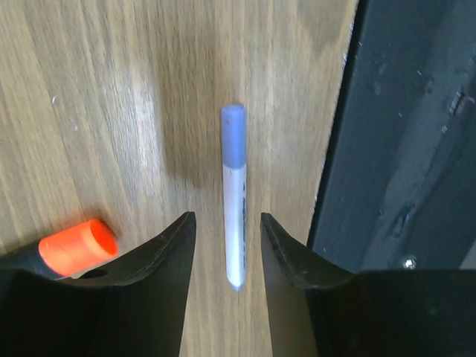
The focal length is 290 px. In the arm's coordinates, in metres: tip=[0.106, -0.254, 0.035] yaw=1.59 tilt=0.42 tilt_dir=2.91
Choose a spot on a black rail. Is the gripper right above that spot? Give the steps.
Black rail: pixel (402, 149)
Spot straight below the gripper: (225, 202)
Offset right in the image ≈ 0.103 m
Offset up in the image ≈ 0.025 m
Image right, in the arm's axes = (cos(yaw), sin(yaw)) = (cos(1.59), sin(1.59)) = (-0.019, 1.000)
Image up, in the arm's axes = (-sin(yaw), cos(yaw)) = (-1.000, -0.019)
Move = offset right * image right + offset up * image up = 0.103 * (-0.019, 1.000) + 0.025 * (-1.000, -0.019) = (-0.027, 0.103) m
Goal = tip + move = (0.106, -0.254) + (-0.027, 0.103) = (0.079, -0.151) m
Length of the move = sqrt((-0.027)^2 + 0.103^2) = 0.106 m
Lined up (within 0.02 m)? 0.106 >= 0.02, so no
